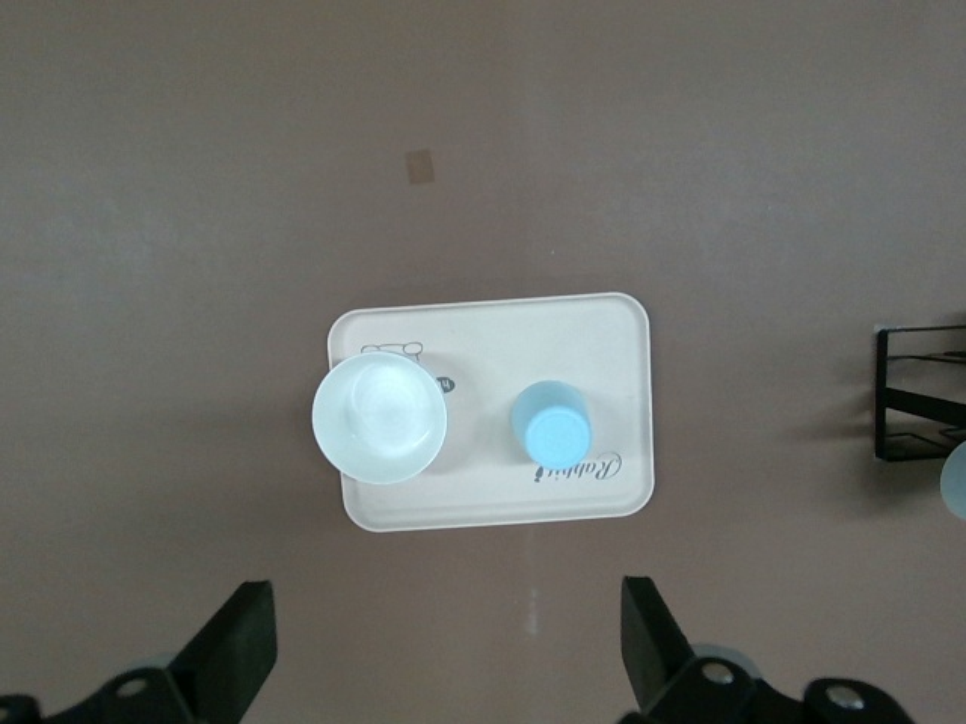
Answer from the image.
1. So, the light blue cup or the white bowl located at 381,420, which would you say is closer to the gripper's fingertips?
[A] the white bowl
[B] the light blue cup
B
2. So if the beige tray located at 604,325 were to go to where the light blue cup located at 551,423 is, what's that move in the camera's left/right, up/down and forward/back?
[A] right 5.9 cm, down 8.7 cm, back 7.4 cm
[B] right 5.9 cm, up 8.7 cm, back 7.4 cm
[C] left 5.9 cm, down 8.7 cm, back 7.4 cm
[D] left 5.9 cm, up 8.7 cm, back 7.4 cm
C
